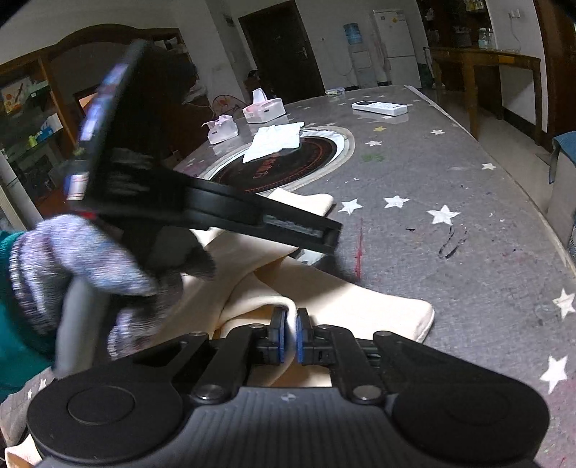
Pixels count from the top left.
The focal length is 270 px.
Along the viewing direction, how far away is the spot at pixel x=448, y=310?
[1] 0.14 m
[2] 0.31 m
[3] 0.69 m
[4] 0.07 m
[1]
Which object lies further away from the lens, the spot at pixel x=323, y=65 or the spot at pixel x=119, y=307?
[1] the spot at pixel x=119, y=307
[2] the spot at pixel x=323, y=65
[2]
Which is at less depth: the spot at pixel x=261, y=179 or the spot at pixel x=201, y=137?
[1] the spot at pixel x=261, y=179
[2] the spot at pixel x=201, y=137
[1]
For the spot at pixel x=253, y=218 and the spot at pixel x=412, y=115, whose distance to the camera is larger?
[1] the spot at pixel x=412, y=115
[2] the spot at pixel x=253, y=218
[1]
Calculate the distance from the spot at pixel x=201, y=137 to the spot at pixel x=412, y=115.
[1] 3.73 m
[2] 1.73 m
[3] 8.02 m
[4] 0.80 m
[1]
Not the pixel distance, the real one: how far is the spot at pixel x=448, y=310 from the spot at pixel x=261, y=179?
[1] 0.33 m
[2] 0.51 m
[1]
